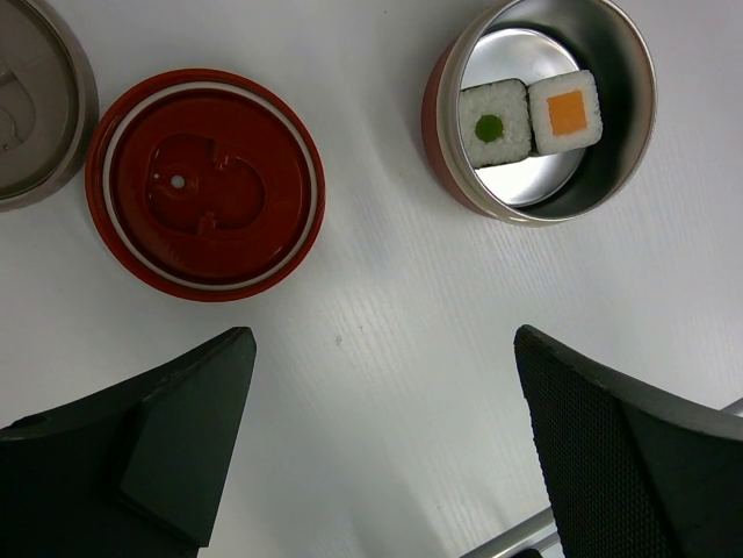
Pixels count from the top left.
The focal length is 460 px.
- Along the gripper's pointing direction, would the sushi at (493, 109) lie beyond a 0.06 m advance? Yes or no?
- yes
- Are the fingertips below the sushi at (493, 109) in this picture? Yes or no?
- yes
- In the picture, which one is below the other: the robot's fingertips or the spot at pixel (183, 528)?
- the spot at pixel (183, 528)
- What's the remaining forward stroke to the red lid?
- 0.111 m
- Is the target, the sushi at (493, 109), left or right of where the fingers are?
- right
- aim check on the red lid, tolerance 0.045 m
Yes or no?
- no
